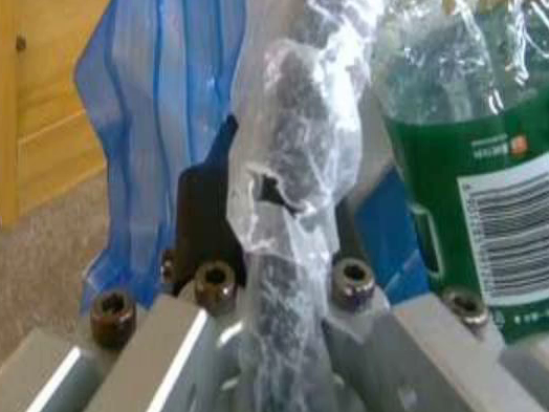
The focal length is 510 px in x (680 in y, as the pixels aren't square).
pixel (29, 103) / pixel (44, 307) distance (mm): 129
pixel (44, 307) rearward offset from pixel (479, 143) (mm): 271
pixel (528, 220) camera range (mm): 143
